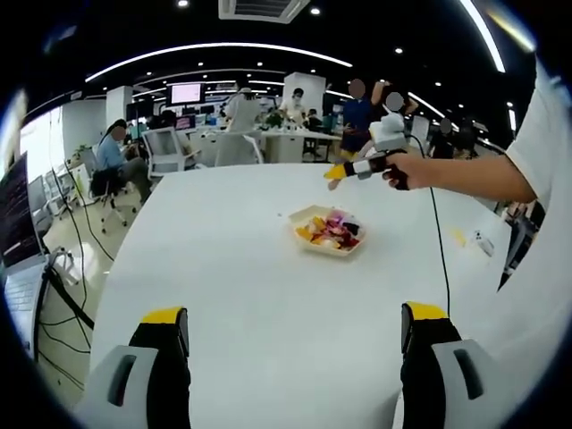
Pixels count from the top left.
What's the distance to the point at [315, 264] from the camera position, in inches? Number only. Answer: 16.0
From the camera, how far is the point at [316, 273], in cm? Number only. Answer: 38.1
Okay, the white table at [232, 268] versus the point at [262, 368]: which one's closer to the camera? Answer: point at [262, 368]
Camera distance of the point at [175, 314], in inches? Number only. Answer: 3.2
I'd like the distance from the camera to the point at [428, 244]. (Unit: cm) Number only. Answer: 49.4
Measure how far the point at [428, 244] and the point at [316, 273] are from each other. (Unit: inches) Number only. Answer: 16.1
